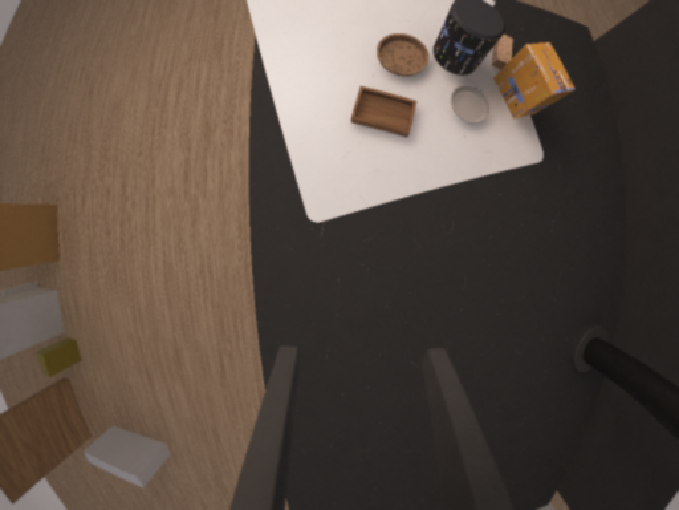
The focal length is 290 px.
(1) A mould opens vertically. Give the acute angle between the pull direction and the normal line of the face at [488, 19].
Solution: Approximately 0 degrees.
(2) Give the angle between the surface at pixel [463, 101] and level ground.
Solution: Approximately 1 degree.
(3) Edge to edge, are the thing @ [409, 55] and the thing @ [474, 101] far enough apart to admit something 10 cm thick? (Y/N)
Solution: N.
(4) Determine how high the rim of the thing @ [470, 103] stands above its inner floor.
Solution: Approximately 1 cm.
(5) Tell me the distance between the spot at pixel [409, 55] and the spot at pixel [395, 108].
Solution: Approximately 10 cm.
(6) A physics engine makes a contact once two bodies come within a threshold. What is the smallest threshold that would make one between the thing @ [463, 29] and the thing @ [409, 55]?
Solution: Approximately 1 cm.
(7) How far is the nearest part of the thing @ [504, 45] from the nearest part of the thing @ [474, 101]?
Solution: Approximately 7 cm.
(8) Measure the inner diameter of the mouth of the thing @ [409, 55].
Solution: Approximately 7 cm.
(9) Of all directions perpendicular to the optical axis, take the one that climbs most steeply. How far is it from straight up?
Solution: Approximately 84 degrees.
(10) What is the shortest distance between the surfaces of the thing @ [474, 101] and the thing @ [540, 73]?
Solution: Approximately 4 cm.
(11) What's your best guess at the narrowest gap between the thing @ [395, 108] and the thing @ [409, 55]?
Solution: Approximately 4 cm.
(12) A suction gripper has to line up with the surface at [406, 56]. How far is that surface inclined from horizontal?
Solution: Approximately 0 degrees.
